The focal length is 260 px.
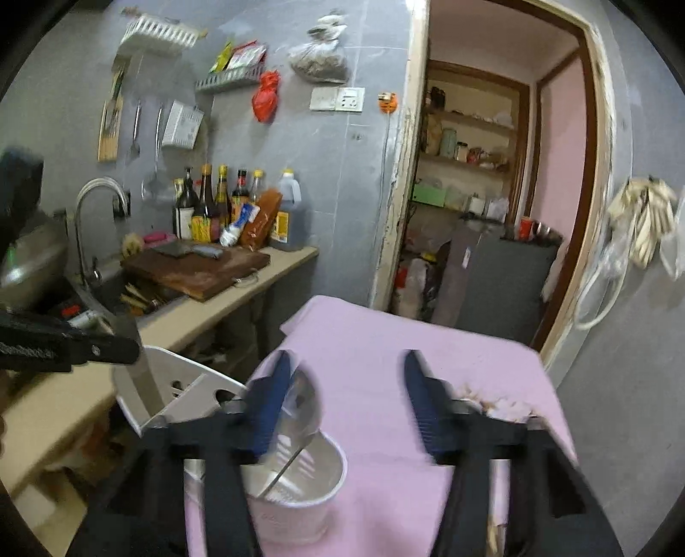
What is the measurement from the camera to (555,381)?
76.2cm

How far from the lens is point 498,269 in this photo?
105.2 cm

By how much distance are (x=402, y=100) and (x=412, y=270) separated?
122.8 cm

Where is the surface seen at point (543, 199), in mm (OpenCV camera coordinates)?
(1273, -573, 1251)

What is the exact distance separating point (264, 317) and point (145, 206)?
0.639 metres

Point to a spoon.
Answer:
[306,403]

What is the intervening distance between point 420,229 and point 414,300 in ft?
1.910

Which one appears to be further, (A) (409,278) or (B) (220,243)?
(A) (409,278)

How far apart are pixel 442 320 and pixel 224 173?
1.333 m

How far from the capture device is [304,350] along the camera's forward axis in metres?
0.395

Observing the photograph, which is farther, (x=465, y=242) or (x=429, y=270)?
(x=429, y=270)

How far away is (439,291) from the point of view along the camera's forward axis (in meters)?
1.612

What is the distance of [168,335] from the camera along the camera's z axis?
0.357 meters

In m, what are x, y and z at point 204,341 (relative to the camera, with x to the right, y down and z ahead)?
(-0.485, 0.182, 0.811)

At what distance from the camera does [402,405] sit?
0.320 metres

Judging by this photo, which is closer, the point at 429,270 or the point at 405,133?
the point at 405,133

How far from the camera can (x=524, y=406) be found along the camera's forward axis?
0.312 meters

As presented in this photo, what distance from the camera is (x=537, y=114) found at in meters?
1.201
